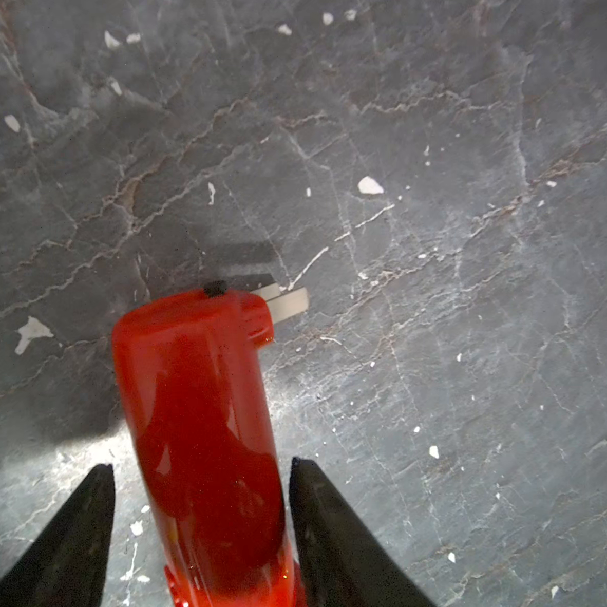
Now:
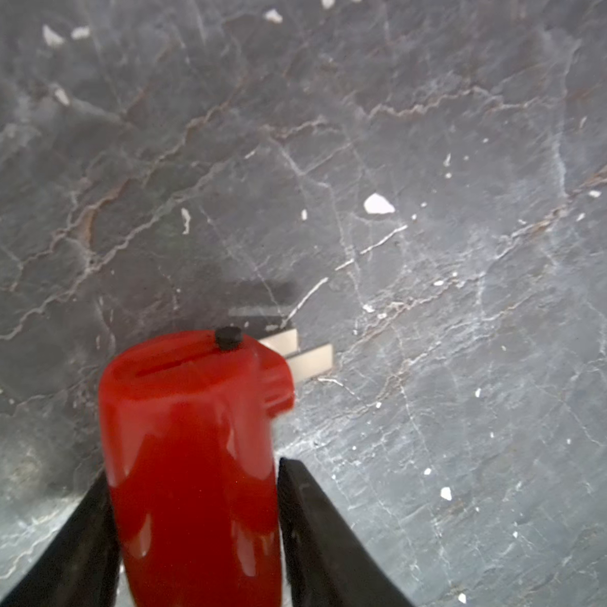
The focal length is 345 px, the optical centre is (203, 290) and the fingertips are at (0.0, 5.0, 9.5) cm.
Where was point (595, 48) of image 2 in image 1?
[544, 62]
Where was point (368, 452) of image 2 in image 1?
[364, 407]
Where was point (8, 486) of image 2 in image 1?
[53, 423]
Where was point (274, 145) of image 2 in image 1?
[285, 132]
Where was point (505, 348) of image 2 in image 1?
[481, 317]
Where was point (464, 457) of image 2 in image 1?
[449, 417]
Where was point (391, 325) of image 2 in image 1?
[382, 292]
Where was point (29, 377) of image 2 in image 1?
[76, 324]
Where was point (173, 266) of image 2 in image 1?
[200, 231]
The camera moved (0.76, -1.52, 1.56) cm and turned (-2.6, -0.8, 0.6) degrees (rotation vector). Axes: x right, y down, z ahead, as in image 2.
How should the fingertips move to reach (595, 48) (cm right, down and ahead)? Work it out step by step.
Match in image 1: (544, 62)
Lens distortion: small
Corrected for the turn = (544, 62) rotated by (2.6, 0.8, -0.6) degrees = (562, 31)
Parallax in x = 562 - 595 = -33 px
Pixels from centre = 562 - 203 = 359 px
Depth = (focal length · move right - pixels from centre · move ahead) / parallax = (345 · 0.76 - 359 · 1.56) / (-33) = (262.2 - 560.04) / (-33) = -297.84 / (-33) = 9.0 cm
Right of the camera ≈ 10.3 cm
Down from the camera ≈ -6.0 cm
From the fingertips = (right, down, depth) - fingertips = (10.3, -6.0, 9.0) - (0.0, 5.0, 9.5) = (10.3, -11.0, -0.5) cm
Between the fingers? no
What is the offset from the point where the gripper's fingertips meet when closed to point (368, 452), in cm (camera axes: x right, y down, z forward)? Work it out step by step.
Match in image 1: (364, 407)
Lens distortion: small
Corrected for the turn = (364, 407) rotated by (2.6, 0.8, -0.6) degrees = (369, 389)
Parallax in y = 389 - 452 = -63 px
Pixels from centre = 389 - 290 = 99 px
Depth = (focal length · move down - pixels from centre · move ahead) / parallax = (345 · (-1.52) - 99 · 1.56) / (-63) = (-524.4 - 154.44) / (-63) = -678.84 / (-63) = 10.8 cm
Right of the camera ≈ 5.2 cm
Down from the camera ≈ 4.8 cm
From the fingertips = (right, down, depth) - fingertips = (5.2, 4.8, 10.8) - (0.0, 5.0, 9.5) = (5.2, -0.2, 1.3) cm
Between the fingers? no
